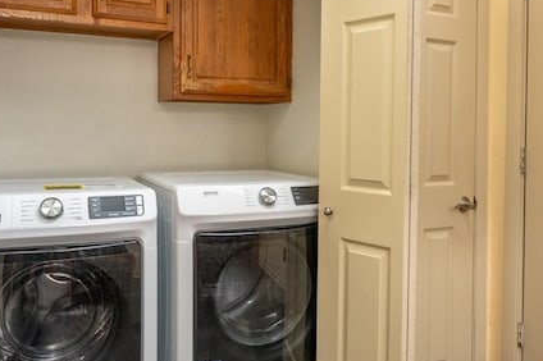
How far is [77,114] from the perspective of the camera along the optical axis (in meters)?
2.37

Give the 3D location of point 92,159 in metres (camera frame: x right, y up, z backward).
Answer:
(-0.88, 0.10, -2.42)

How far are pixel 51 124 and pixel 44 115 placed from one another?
5 cm

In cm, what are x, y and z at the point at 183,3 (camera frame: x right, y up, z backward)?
(-41, 82, -226)

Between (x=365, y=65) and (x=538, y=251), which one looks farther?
(x=538, y=251)

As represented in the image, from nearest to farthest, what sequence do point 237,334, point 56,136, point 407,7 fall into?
1. point 407,7
2. point 237,334
3. point 56,136

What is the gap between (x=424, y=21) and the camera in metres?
2.13

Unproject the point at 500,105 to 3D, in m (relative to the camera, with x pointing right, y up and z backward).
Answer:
(1.02, 0.34, -2.28)

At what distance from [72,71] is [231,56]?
0.77 meters

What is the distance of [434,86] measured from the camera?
2.18 meters

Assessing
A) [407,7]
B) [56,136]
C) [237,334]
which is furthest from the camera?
[56,136]

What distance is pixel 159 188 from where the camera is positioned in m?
2.04

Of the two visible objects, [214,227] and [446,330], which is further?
[446,330]

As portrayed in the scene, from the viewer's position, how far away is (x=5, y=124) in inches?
87.5

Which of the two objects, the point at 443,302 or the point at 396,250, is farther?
the point at 443,302

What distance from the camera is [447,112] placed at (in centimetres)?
222

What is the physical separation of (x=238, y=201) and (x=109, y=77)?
1.02 m

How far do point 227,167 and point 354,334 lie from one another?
1.19 metres

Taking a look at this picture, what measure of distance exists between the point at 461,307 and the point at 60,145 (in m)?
2.00

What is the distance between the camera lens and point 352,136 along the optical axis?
1891 mm

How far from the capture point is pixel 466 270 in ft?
7.63

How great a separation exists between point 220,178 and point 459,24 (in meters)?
1.25

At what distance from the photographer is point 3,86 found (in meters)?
2.20
